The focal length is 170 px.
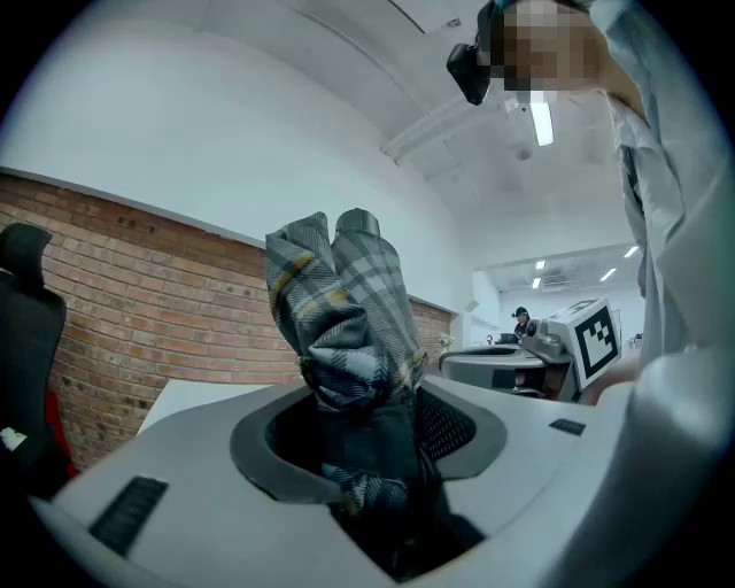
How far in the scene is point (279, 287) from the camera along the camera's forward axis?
0.092 meters

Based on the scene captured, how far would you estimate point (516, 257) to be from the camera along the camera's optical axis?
6.569 ft

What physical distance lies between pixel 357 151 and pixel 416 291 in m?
1.370

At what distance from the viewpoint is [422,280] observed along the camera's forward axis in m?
1.708

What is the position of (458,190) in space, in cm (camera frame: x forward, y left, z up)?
(220.8, -138.6, 155.5)

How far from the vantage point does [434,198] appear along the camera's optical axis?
219.4 cm

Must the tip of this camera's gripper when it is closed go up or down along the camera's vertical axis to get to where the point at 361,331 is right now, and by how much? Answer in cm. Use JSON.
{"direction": "up", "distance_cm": 3.4}

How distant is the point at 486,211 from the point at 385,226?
2238 mm

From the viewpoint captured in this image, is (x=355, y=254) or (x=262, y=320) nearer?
(x=355, y=254)

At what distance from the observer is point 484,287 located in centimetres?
374.3

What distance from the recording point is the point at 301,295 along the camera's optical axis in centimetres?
9.0

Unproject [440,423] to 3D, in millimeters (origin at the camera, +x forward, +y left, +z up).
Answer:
(72, -38, -66)

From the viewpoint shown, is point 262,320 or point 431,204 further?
point 431,204

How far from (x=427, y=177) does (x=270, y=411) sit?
2.769 m

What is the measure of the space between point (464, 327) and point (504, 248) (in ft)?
4.411

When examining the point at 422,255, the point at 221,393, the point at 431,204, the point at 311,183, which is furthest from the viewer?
the point at 431,204

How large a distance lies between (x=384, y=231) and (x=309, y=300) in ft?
4.565

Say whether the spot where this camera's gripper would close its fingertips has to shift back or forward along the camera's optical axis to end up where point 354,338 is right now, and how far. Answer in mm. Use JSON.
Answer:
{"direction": "back", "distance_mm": 24}

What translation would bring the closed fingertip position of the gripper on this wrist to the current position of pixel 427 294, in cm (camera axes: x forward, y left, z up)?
(165.2, -63.4, 4.0)

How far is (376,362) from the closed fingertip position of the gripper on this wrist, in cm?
3.5

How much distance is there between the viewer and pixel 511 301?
4.813 m

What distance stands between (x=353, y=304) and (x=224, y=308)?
3.107ft

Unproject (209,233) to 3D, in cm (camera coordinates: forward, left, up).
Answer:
(67.8, 79.6, 30.3)

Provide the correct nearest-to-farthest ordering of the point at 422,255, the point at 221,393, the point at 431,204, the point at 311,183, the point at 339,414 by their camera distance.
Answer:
the point at 339,414, the point at 221,393, the point at 311,183, the point at 422,255, the point at 431,204

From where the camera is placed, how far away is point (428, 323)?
205.2cm

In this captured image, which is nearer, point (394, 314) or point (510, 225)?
point (394, 314)

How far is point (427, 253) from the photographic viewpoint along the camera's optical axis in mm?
1846
